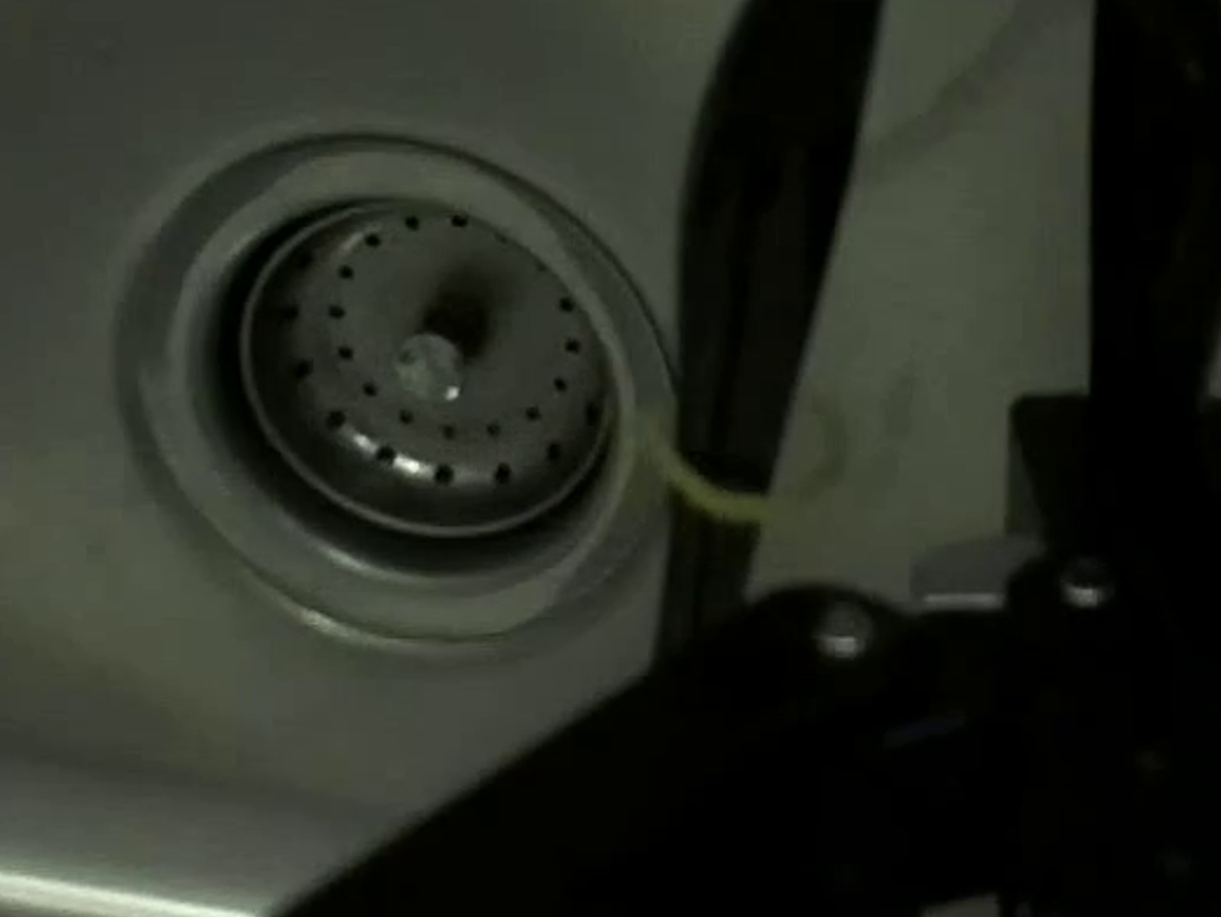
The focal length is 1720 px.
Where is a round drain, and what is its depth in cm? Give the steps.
Position in the image: (429, 375)
Endpoints: (290, 238), (556, 504)
Size in pixels = sqrt((556 - 290)**2 + (504 - 238)**2) = 376 px
Real size ~ 7.5 cm
Distance from the camera = focal length * real size / size in pixels = 1720 * 7.5 / 376 = 34.3 cm
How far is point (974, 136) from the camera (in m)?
0.307
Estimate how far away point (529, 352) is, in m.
0.339
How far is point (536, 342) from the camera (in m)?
0.338
